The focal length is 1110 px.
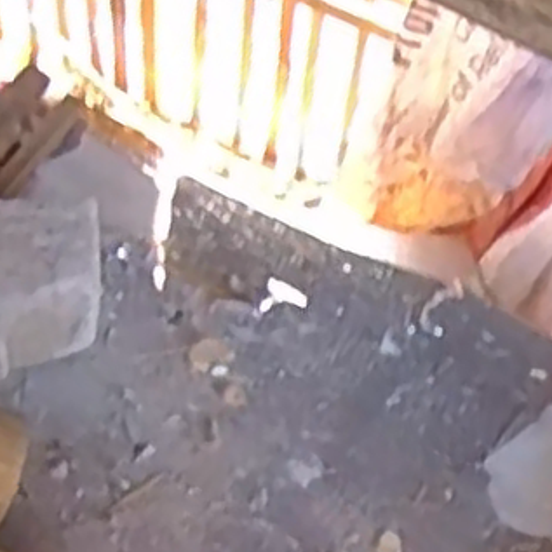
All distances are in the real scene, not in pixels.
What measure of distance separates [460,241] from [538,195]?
181mm

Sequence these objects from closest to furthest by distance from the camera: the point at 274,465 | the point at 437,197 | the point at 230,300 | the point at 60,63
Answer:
the point at 274,465 < the point at 230,300 < the point at 437,197 < the point at 60,63

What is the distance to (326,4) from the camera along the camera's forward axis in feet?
5.571

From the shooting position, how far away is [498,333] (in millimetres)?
957

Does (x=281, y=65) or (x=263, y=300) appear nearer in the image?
(x=263, y=300)

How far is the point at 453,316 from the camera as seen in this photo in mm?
961

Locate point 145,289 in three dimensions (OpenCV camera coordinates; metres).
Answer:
(-0.109, 0.012, 0.931)

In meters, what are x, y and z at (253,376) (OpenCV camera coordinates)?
(-0.018, 0.079, 0.883)

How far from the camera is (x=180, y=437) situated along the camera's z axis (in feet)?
2.728

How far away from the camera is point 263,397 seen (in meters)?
0.870

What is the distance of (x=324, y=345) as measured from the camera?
905 mm

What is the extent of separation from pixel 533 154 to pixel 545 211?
3.01 inches

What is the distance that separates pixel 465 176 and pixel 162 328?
720 millimetres

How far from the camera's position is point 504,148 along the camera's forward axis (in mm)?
1454

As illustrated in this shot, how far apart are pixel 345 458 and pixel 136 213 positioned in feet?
0.956

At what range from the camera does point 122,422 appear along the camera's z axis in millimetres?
834

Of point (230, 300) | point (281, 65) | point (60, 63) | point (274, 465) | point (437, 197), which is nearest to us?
point (274, 465)

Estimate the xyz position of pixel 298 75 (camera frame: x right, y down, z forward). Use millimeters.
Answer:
(38, -336, 1864)

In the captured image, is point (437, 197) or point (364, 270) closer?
point (364, 270)

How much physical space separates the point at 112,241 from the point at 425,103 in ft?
2.263

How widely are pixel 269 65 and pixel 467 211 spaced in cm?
53.0

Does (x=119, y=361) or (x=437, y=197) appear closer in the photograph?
(x=119, y=361)

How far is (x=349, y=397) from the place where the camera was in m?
0.878
